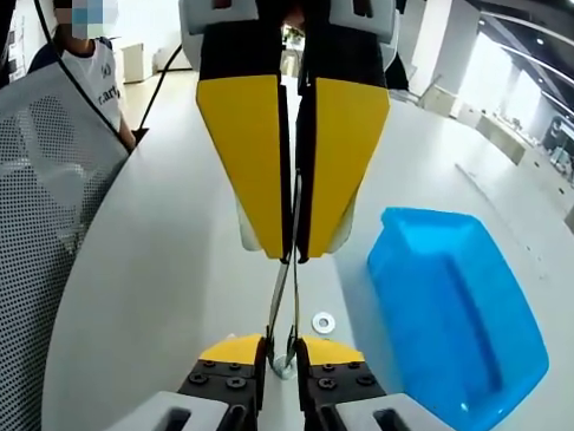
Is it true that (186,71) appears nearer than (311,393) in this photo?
No

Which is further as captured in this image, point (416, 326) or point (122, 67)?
point (122, 67)

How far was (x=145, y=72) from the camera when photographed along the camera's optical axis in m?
3.150

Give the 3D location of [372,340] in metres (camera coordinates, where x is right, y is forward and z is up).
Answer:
(0.059, 0.150, -0.086)

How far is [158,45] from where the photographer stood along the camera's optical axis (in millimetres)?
3132

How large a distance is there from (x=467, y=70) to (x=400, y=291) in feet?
15.462

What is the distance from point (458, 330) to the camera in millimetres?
157

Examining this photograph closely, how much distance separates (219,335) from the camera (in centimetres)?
13.8

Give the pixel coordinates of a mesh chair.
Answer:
[0, 233]

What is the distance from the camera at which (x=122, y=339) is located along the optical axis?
11.9 centimetres

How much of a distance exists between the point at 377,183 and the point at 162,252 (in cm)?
25.5

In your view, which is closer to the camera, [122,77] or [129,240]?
[129,240]

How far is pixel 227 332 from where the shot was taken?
0.141 metres

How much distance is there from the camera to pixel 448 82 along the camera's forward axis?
3006mm

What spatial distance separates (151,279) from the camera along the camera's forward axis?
6.19 inches

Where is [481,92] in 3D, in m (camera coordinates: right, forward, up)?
(3.438, 3.021, 2.222)

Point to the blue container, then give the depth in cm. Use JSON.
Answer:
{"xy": [454, 314], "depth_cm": 16.9}

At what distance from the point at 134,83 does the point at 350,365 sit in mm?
4572

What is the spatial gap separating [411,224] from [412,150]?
12.00 inches
